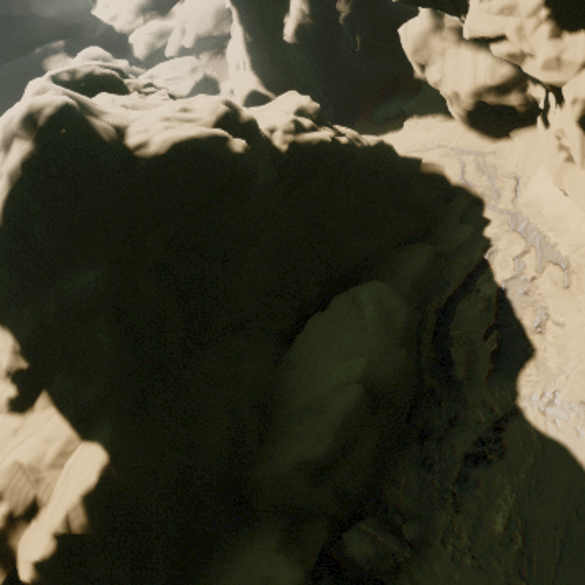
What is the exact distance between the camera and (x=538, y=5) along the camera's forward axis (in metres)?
14.3

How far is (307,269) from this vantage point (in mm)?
18033

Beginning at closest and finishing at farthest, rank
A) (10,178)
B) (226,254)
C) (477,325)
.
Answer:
(10,178), (226,254), (477,325)

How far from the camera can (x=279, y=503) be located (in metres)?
12.3

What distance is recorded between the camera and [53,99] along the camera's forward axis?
10526 millimetres

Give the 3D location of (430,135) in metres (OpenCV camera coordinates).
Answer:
(7.26, -8.36, 28.31)

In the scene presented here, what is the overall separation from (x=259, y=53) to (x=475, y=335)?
34.0 m

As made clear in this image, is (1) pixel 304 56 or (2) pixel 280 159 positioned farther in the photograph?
(1) pixel 304 56

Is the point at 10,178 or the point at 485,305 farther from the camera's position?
the point at 485,305

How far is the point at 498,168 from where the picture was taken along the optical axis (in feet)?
74.5

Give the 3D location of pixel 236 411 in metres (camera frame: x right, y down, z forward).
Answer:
(-1.42, 2.90, 12.99)

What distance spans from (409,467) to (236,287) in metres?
6.53

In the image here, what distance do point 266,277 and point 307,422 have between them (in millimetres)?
6008

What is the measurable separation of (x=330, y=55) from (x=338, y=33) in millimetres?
1959

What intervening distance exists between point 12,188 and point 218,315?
6.11m

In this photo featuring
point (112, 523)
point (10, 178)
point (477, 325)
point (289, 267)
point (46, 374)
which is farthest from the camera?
point (289, 267)

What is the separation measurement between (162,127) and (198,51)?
234 feet

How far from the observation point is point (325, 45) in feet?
113

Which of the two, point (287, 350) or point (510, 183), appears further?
point (510, 183)

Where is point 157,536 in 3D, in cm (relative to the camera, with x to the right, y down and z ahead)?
(-272, 483, 1049)

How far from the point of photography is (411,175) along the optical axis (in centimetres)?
2020

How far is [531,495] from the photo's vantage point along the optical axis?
10.9 meters

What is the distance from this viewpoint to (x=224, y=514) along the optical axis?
12581 mm
